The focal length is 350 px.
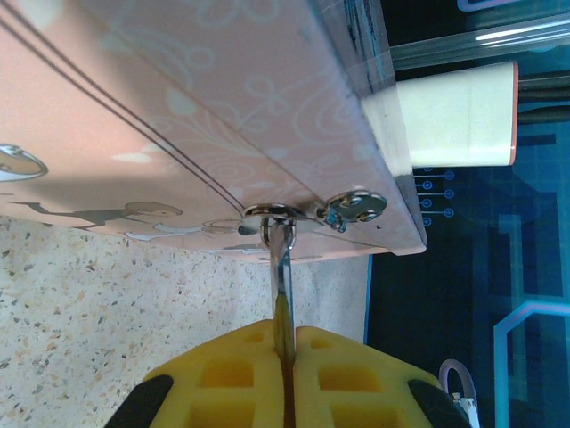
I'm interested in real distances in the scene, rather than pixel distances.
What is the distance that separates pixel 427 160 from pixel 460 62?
0.349 m

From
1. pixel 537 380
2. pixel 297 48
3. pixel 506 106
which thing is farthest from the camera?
pixel 537 380

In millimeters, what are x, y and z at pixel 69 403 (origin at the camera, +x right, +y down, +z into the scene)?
(-80, 71, 128)

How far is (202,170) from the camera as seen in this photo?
2.49 inches

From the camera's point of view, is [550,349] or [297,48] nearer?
[297,48]

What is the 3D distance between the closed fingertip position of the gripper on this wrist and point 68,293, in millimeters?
88

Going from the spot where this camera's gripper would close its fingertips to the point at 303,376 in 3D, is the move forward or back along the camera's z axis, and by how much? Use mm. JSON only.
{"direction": "back", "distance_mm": 30}

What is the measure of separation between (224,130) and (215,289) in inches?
6.73

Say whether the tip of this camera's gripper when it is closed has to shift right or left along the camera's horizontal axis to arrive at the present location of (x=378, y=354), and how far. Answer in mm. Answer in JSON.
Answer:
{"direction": "right", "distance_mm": 18}

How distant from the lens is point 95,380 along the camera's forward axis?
0.137 meters

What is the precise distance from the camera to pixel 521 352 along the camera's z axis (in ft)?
1.787

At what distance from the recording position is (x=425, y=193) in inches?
26.33

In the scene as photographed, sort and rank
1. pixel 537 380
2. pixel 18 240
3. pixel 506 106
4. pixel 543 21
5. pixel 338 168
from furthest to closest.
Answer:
pixel 543 21 → pixel 537 380 → pixel 506 106 → pixel 18 240 → pixel 338 168

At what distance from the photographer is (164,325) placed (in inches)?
6.73

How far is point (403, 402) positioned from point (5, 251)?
12.2 cm

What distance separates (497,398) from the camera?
1.778 ft

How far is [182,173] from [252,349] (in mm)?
39

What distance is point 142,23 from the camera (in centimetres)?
3.5

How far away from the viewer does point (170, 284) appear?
0.175 metres

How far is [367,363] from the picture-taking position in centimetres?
6.8

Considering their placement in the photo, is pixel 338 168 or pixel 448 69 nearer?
pixel 338 168

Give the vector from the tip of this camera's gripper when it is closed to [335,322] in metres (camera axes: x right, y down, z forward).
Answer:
(0.062, 0.101, 0.339)

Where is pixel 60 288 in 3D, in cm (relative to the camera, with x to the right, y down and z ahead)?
(-8.1, 2.7, 12.4)

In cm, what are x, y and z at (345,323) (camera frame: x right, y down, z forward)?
(8.2, 14.9, 47.1)

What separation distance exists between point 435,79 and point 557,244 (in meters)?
0.351

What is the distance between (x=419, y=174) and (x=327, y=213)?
0.663 m

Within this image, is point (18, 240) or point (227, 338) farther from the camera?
point (18, 240)
